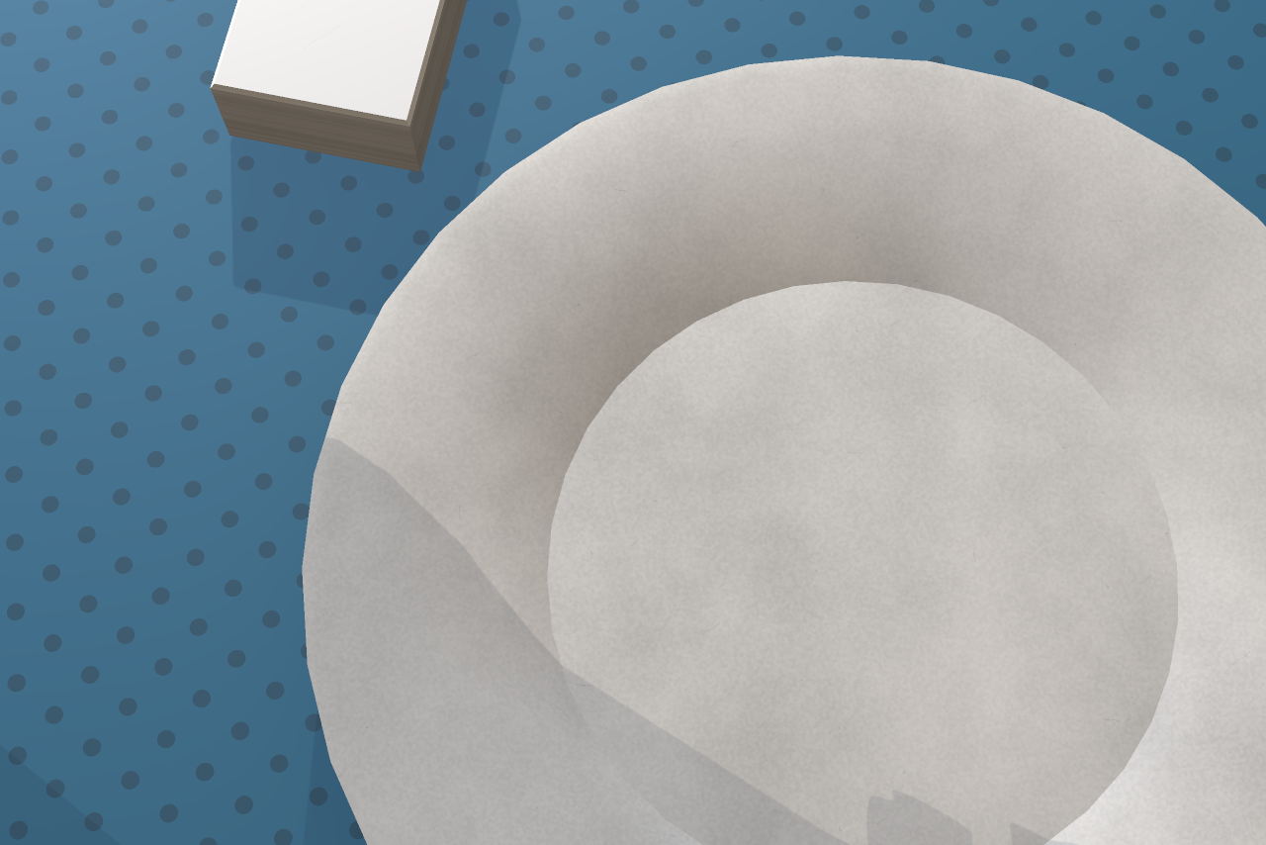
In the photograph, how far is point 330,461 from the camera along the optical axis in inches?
15.16

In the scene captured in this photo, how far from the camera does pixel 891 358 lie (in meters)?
0.40

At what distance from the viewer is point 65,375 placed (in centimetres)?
40.7

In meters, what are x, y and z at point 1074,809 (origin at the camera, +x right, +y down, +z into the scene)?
(0.082, 0.072, 0.374)

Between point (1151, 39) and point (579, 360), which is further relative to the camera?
point (1151, 39)

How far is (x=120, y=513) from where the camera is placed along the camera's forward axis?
39.7 centimetres

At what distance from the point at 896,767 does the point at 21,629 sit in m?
0.17

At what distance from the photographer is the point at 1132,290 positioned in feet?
1.31

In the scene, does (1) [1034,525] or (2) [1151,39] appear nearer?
(1) [1034,525]

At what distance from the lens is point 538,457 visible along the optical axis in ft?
1.29

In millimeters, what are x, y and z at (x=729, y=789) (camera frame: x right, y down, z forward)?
(18, 68, 375)

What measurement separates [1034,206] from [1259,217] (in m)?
0.05

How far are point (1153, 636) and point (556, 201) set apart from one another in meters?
0.14

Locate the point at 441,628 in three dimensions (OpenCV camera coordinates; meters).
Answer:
(-0.036, 0.039, 0.378)

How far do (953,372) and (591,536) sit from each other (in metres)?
0.08

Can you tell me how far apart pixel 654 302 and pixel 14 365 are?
129 millimetres

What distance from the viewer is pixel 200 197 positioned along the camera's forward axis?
41.9 cm

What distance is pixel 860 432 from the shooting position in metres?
0.40

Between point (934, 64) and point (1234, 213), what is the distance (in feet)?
0.22

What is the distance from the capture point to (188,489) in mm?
399
